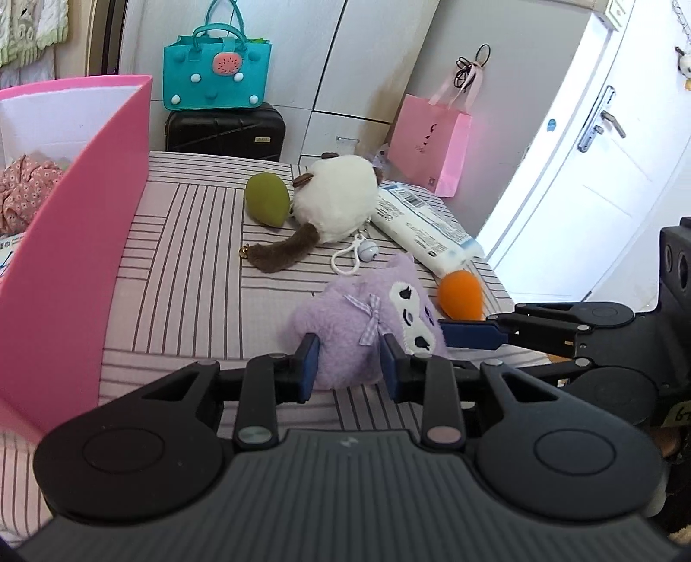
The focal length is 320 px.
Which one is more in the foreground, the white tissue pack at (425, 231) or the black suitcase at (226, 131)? white tissue pack
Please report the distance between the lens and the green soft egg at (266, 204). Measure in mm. 274
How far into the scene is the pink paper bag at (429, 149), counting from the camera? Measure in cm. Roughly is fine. 91
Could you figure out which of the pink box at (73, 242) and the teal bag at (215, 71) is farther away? teal bag
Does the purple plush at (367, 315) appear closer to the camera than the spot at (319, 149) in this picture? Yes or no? yes
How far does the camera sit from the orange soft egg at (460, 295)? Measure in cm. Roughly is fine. 26
